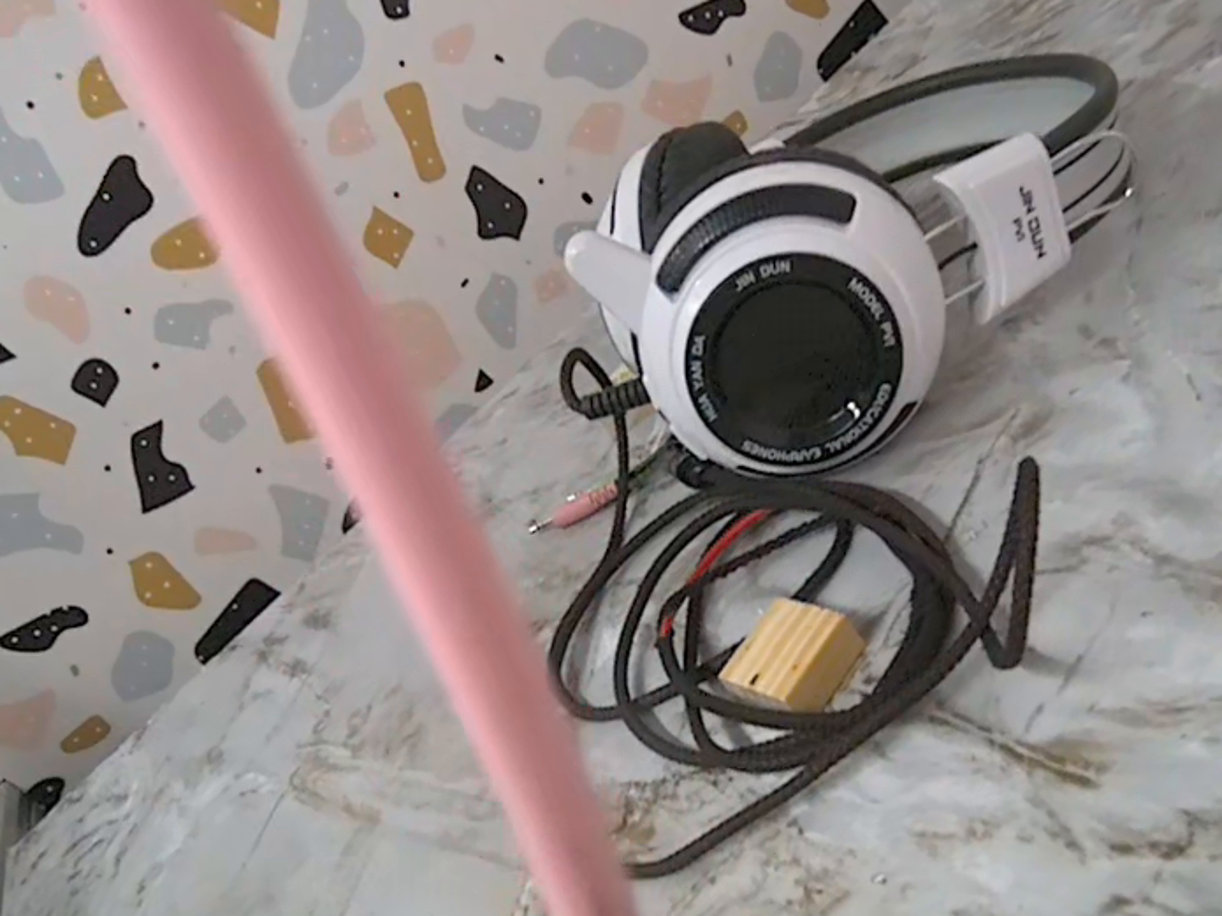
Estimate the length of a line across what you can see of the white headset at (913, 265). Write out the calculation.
Actual size ~ 15.6 cm
Edges: (611, 329), (1089, 228)
Size in the image = sqrt((1089 - 611)**2 + (329 - 228)**2) = 489 px
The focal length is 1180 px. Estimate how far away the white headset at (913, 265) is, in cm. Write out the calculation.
Distance = focal length * actual size / size in the image = 1180 * 15.6 / 489 = 37.6 cm
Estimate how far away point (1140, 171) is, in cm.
42.7
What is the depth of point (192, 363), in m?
0.639
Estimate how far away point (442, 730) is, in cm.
43.6
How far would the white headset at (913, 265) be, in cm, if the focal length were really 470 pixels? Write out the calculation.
Distance = focal length * actual size / size in the image = 470 * 15.6 / 489 = 15.0 cm
